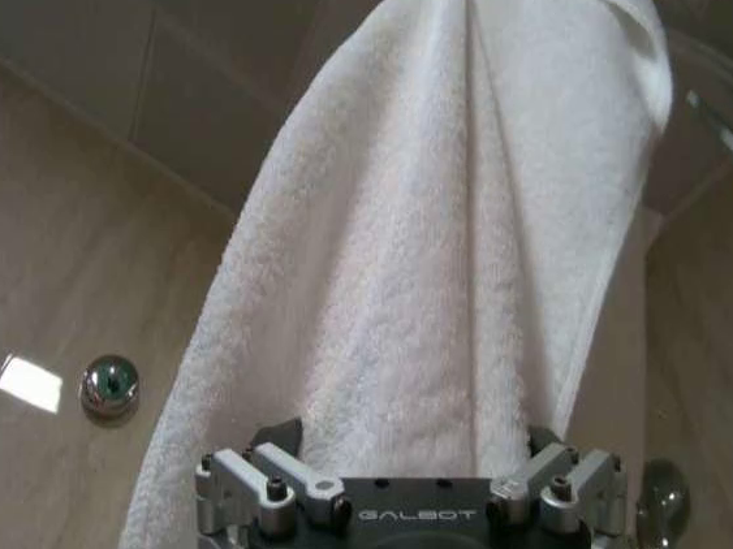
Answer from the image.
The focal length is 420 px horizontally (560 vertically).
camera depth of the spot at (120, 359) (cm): 79
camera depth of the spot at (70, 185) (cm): 94
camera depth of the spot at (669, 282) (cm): 94
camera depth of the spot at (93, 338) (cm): 81
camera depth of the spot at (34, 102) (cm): 99
